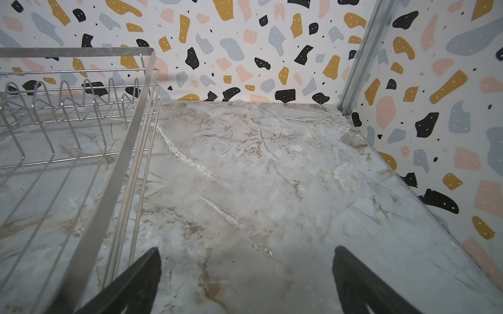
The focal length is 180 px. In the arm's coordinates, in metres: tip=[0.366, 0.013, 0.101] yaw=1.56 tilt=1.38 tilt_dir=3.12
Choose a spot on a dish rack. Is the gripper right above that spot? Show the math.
Dish rack: at (55, 174)
Where the gripper would land: (240, 307)
Error right in the picture: about -0.260 m
Error up in the picture: about 0.137 m
Picture right, in the arm's axes = (cos(yaw), sin(yaw)) = (cos(1.56), sin(1.56)) = (0.011, 1.000)
Picture up, in the arm's axes = (-sin(yaw), cos(yaw)) = (-1.000, 0.011)
Move = error right * picture right + error up * picture up = -0.260 * (0.011, 1.000) + 0.137 * (-1.000, 0.011) = (-0.140, -0.258) m
New position = tip + move = (0.366, 0.013) + (-0.140, -0.258) = (0.226, -0.245) m
Length of the move = sqrt((-0.140)^2 + (-0.258)^2) = 0.294 m
Lined up (within 0.02 m)? 0.294 >= 0.02, so no
